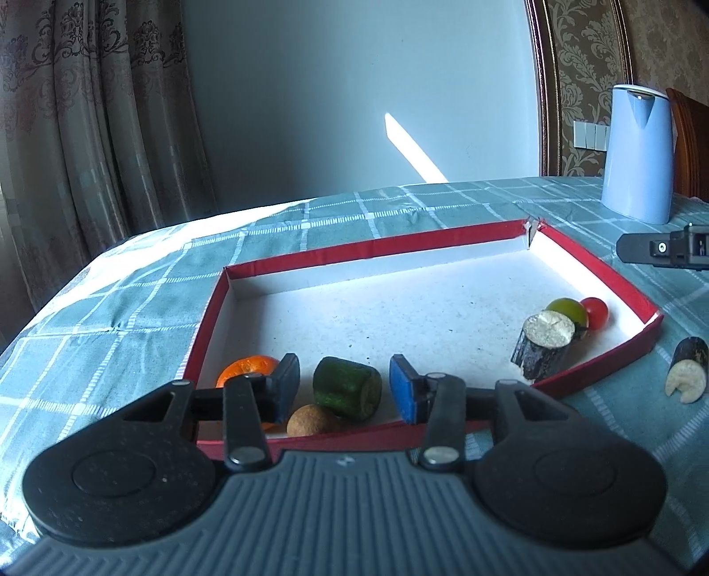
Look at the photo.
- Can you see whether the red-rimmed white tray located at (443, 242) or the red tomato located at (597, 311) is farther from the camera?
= red-rimmed white tray
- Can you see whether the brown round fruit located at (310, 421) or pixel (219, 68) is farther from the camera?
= pixel (219, 68)
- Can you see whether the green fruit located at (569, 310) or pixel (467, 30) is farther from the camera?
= pixel (467, 30)
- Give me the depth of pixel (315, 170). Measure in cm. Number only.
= 112.7
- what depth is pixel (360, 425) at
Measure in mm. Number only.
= 164
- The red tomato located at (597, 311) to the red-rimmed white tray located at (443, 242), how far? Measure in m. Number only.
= 0.158
